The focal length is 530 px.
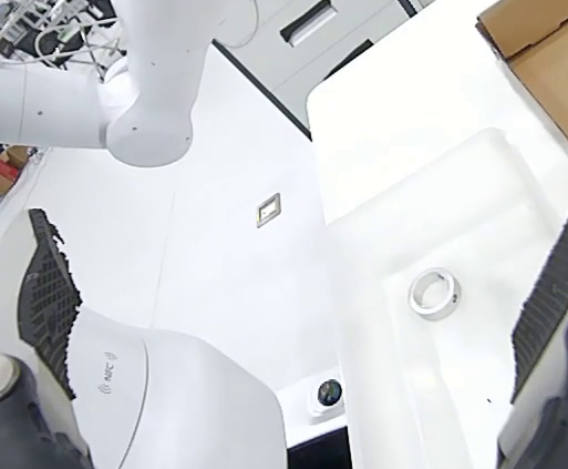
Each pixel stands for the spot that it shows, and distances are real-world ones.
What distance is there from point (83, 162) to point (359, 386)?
4644 mm

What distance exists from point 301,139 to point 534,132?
76.32 inches

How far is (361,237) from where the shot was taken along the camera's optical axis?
523 mm

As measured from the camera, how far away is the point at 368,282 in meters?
0.559

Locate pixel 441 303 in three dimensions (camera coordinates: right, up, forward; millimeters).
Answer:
(139, -64, 491)

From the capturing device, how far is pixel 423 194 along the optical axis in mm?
487

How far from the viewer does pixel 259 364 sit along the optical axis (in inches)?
72.25

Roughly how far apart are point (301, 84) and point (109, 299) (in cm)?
205.7

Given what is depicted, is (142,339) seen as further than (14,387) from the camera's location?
Yes

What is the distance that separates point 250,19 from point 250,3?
0.036 metres

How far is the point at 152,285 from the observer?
8.705 ft

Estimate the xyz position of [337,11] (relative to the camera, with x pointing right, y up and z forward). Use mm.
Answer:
(97, 473, 1087)

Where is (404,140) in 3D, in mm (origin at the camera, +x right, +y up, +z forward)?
(148, 122, 678)

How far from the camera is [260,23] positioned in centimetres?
109.1

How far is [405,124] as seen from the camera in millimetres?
692

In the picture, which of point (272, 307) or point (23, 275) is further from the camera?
point (272, 307)

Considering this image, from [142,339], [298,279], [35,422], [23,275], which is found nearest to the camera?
[35,422]

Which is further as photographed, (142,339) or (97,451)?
(142,339)

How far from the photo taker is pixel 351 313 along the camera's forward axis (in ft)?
1.736

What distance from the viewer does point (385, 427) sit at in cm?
47.5

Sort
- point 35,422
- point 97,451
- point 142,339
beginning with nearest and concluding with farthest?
point 35,422 < point 97,451 < point 142,339

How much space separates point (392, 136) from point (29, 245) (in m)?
0.637

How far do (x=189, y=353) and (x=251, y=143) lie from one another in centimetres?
226.4
